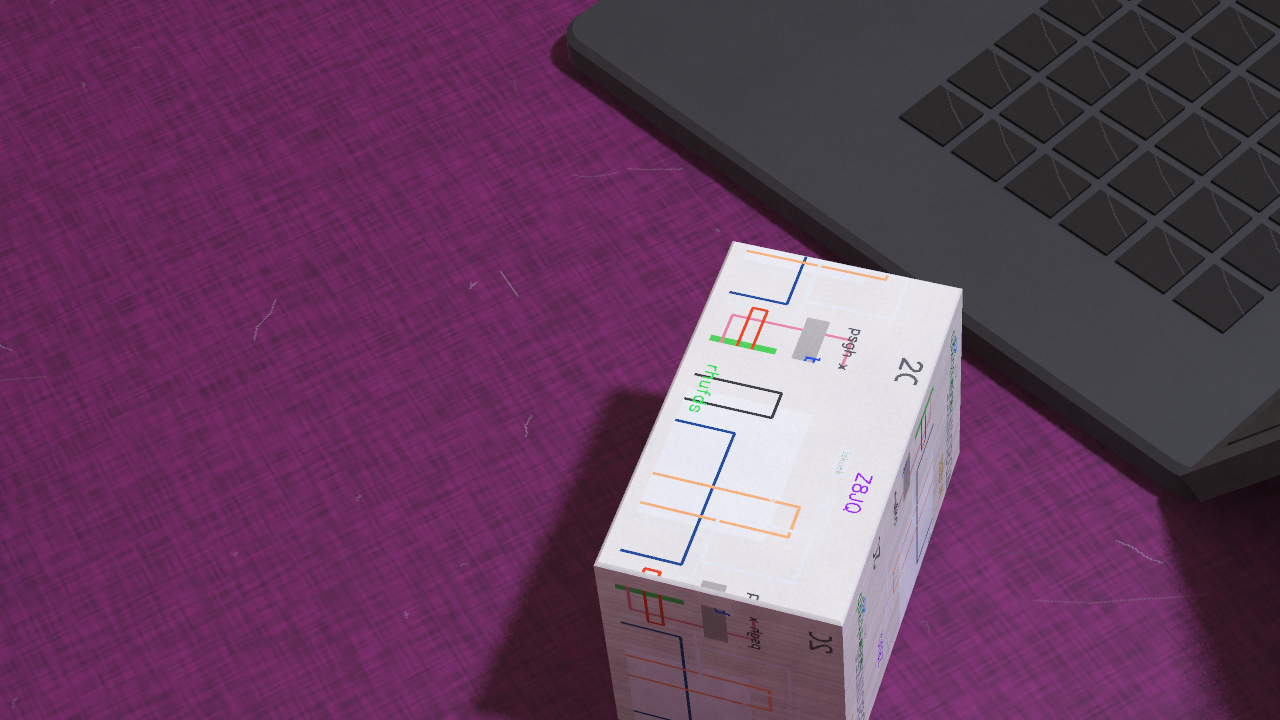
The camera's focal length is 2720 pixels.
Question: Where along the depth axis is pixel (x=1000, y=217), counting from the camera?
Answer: around 712 mm

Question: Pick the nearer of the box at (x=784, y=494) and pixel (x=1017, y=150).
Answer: the box at (x=784, y=494)

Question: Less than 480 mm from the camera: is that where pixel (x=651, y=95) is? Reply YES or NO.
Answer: NO

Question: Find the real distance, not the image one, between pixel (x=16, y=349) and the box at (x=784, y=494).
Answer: around 239 mm

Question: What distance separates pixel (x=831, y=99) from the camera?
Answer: around 743 mm

